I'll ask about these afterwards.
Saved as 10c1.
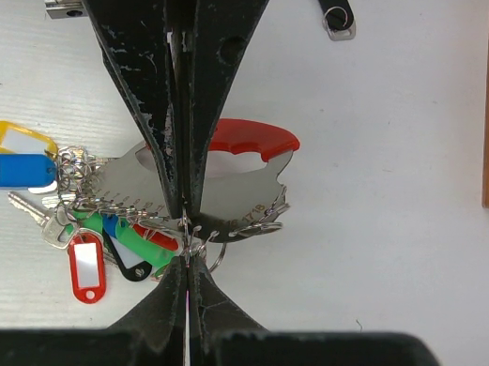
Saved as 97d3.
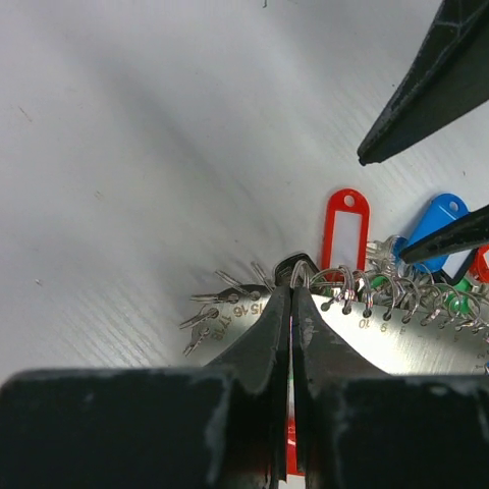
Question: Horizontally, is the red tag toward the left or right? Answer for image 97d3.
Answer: right

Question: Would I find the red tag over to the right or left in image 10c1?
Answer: left

